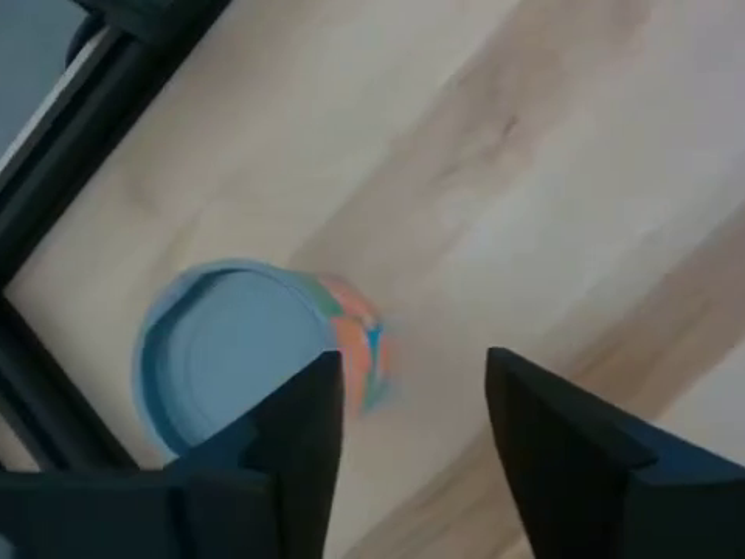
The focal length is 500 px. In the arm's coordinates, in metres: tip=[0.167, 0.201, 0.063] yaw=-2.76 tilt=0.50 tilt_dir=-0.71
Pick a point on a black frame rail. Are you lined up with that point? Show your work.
Black frame rail: pixel (14, 334)
Going straight down, the gripper lands at: (446, 355)
Gap right in the image ≈ -0.192 m
Gap up in the image ≈ 0.007 m
Image right, in the arm's axes = (cos(yaw), sin(yaw)) = (cos(-2.76), sin(-2.76)) = (-0.928, -0.372)
Image up, in the arm's axes = (-sin(yaw), cos(yaw)) = (0.372, -0.928)
Move = gap right * image right + gap up * image up = -0.192 * (-0.928, -0.372) + 0.007 * (0.372, -0.928) = (0.181, 0.065) m
New position = tip + move = (0.167, 0.201) + (0.181, 0.065) = (0.348, 0.266) m
Length of the move = sqrt(0.181^2 + 0.065^2) = 0.192 m
Lined up (within 0.02 m)? 0.192 >= 0.02, so no
